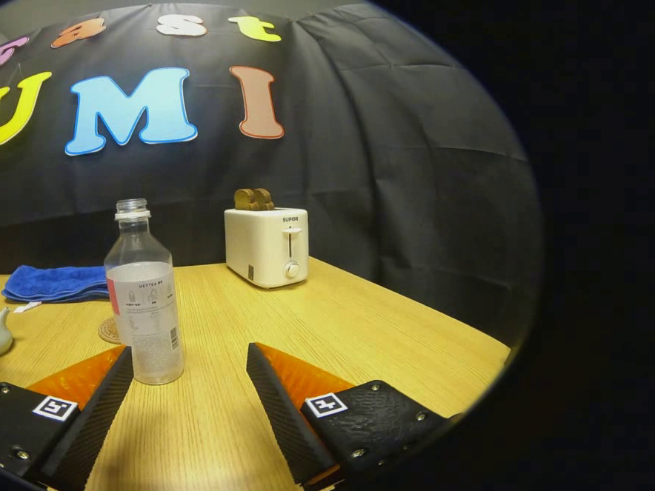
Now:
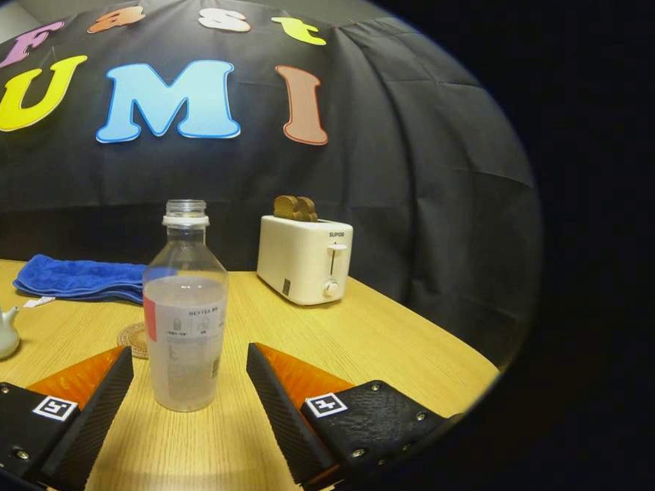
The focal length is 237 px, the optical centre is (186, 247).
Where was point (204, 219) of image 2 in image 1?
[146, 212]
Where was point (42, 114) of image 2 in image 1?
[13, 132]
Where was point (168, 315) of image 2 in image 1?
[124, 290]
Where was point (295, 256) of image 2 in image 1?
[255, 243]
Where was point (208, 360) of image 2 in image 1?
[165, 329]
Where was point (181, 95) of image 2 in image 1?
[141, 104]
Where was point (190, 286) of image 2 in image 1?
[140, 264]
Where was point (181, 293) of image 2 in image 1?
[132, 270]
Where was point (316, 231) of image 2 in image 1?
[271, 218]
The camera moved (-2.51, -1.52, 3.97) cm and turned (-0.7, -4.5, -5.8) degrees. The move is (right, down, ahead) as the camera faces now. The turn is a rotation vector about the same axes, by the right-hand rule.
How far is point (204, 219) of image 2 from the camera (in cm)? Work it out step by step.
Same point in image 1: (146, 212)
Lens distortion: small
Without the rotation = (146, 212) rotated by (0.7, 4.5, 5.8) degrees = (169, 206)
Parallax in x = 169 - 204 = -35 px
Pixels from centre = 169 - 186 = -17 px
Depth = (focal length · move right - pixels from centre · move ahead) / parallax = (237 · (-2.51) - (-17) · 3.97) / (-35) = (-594.87 - (-67.49)) / (-35) = -527.38 / (-35) = 15.1 cm
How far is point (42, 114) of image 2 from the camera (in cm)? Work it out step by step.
Same point in image 1: (13, 132)
Lens distortion: too large to triangulate
Estimated depth ≈ 49.8 cm
